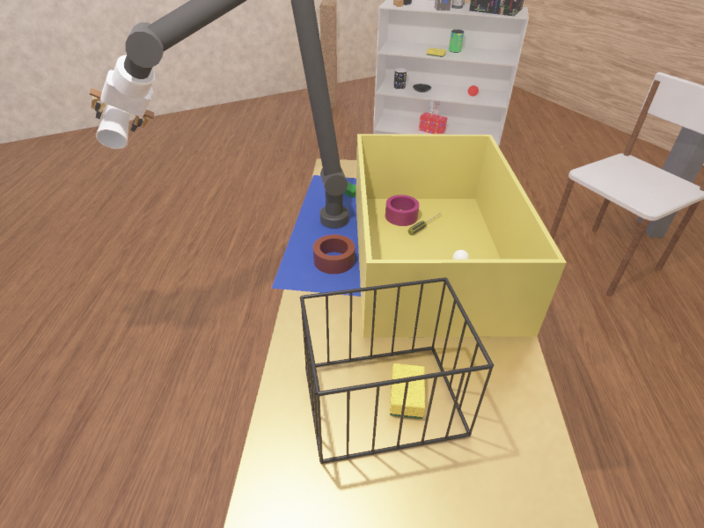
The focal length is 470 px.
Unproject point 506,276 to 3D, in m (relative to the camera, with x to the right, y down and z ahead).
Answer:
(0.316, 0.026, 0.959)

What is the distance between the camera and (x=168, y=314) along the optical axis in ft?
6.789

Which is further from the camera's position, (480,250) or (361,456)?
(480,250)

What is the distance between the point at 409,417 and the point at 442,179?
821 millimetres

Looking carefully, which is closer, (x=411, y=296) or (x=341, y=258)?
(x=411, y=296)

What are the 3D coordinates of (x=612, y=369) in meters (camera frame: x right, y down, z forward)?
(1.039, 0.420, 1.875)

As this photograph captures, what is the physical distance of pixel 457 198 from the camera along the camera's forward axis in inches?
60.11

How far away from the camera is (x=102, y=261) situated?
2341mm

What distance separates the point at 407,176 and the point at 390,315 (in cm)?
59.8

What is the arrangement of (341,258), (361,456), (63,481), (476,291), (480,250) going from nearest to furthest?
(361,456) < (476,291) < (341,258) < (480,250) < (63,481)

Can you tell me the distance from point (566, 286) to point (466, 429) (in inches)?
63.06

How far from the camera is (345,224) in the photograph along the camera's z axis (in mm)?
1402

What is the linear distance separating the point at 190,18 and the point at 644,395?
1.934 m

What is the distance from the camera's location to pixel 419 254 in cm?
130.0

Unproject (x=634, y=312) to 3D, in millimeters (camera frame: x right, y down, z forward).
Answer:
(1279, 221, 2121)

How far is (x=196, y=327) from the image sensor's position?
2012 millimetres

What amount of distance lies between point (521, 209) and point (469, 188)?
380 millimetres

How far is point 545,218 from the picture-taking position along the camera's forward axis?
8.849 feet

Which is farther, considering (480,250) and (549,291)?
(480,250)

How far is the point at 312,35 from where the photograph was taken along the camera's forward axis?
106.1 centimetres

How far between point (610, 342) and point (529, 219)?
119.9 centimetres

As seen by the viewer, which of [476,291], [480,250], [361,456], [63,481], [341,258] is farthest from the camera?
[63,481]

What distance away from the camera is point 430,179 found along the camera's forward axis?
1.481 meters
